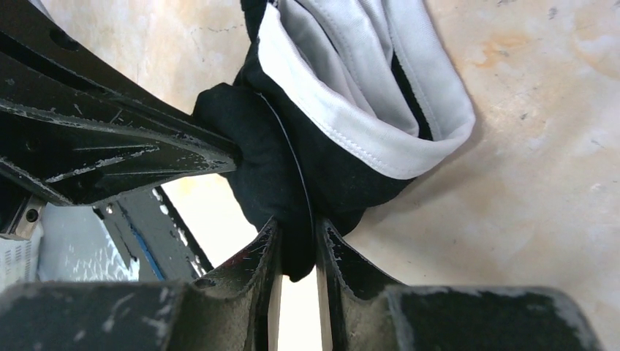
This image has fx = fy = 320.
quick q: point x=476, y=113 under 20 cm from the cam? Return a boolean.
true

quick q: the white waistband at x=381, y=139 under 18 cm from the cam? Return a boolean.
true

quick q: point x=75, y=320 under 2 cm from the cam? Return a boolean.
false

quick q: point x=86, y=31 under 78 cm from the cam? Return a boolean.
true

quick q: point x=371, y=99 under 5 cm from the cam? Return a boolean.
false

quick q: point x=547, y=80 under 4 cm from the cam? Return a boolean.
false

